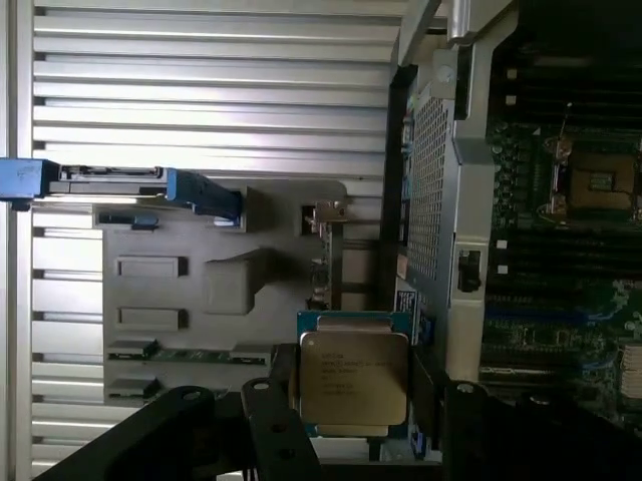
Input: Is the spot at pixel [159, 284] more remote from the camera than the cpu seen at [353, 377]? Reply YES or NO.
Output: YES
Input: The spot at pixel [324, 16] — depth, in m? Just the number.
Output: 0.346
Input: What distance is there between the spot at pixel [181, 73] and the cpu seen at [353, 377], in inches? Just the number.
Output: 12.8
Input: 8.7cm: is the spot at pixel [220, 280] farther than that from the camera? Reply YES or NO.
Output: YES
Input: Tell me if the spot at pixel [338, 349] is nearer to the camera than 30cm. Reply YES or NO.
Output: YES
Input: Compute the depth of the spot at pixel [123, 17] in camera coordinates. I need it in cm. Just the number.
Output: 35.2
